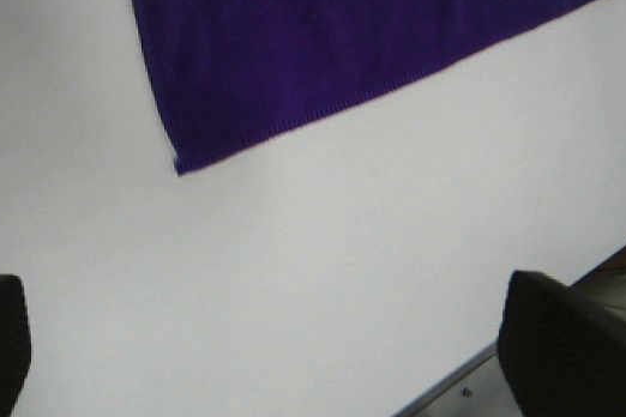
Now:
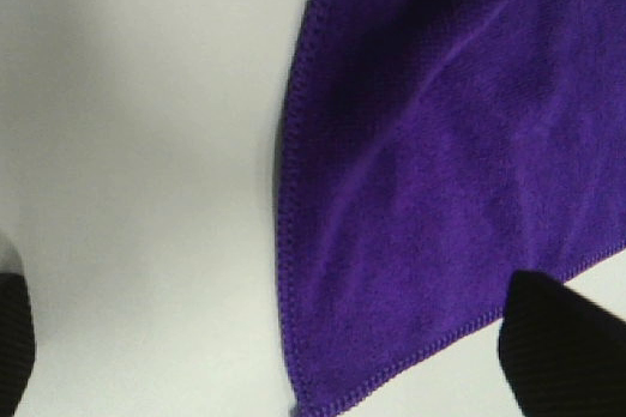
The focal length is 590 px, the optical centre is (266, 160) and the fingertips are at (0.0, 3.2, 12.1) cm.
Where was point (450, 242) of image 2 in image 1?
[278, 45]
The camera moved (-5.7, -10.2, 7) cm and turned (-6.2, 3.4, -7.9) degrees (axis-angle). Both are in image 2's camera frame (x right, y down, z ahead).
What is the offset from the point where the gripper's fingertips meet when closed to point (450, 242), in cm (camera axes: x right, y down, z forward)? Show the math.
Match in image 1: (278, 45)
Lens distortion: small
Corrected for the turn = (278, 45) rotated by (6.2, -3.4, 7.9) degrees = (264, -22)
Parallax in y = -22 − 242 = -264 px
Pixels from centre = -22 − 160 = -182 px
Depth = (focal length × move down − pixels from centre × move ahead) / parallax = (590 × (-10.2) − (-182) × 7) / (-264) = (-6018 − (-1274)) / (-264) = -4744 / (-264) = 18.0 cm
Right of the camera = (x − centre x) × depth / focal length = (450 − 266) × 18.0 / 590 = 5.6 cm
Down from the camera = (y − centre y) × depth / focal length = (242 − 160) × 18.0 / 590 = 2.5 cm
Offset = (right, down, depth) − fingertips = (5.6, 2.5, 18.0) − (0.0, 3.2, 12.1) = (5.6, -0.7, 5.9) cm
Between the fingers? no
